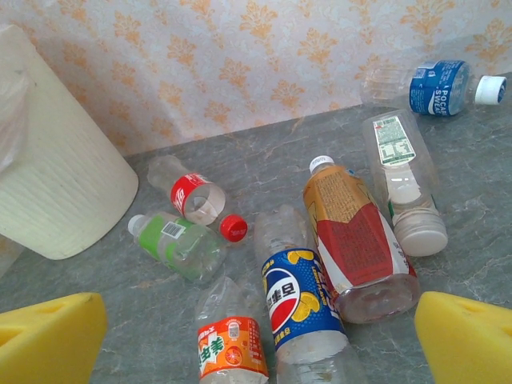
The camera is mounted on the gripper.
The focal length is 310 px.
What forward advance puts the fingertips level with the big brown-and-red bottle at pixel 356,240? Round it.
=> 0.14 m.
Operator check: the big brown-and-red bottle at pixel 356,240 left or right of TCP?
=> Right.
Which horizontal and vertical shift centers the end effector on the blue-labelled bottle at pixel 300,308? Round it.
=> Right 0.03 m and down 0.11 m.
Advance the TCP 0.076 m along its approach direction: would it remain short of the small orange-labelled bottle at pixel 232,348?
=> Yes.
How much approach distance remains between the fingertips and the blue-labelled bottle at pixel 300,308? Round it.
=> 0.11 m.
Sideways move to line up with the small orange-labelled bottle at pixel 232,348, please. Round it.
=> Left 0.02 m.
